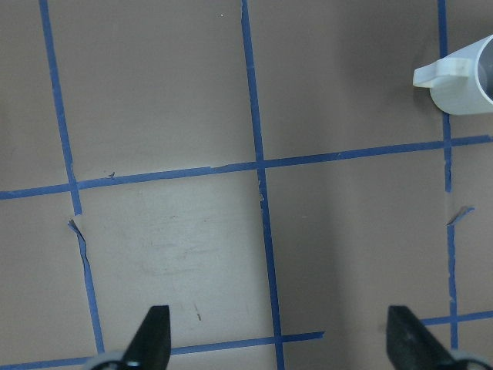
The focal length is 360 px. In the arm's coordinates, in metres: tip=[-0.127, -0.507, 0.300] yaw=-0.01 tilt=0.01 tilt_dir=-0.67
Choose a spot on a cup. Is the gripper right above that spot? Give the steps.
Cup: at (462, 76)
Going straight down, the gripper lands at: (256, 204)
Offset right in the image ~ 0.208 m
Offset up in the image ~ 0.144 m
Image right, in the arm's axes = (cos(yaw), sin(yaw)) = (cos(-0.01), sin(-0.01)) = (1.000, -0.010)
Image up, in the arm's axes = (-sin(yaw), cos(yaw)) = (0.010, 1.000)
Move = offset right * image right + offset up * image up = 0.208 * (1.000, -0.010) + 0.144 * (0.010, 1.000) = (0.209, 0.142) m
Goal = tip + move = (-0.127, -0.507) + (0.209, 0.142) = (0.082, -0.365) m
Length of the move = sqrt(0.209**2 + 0.142**2) = 0.253 m
Lined up (within 0.02 m)? 0.253 >= 0.02, so no
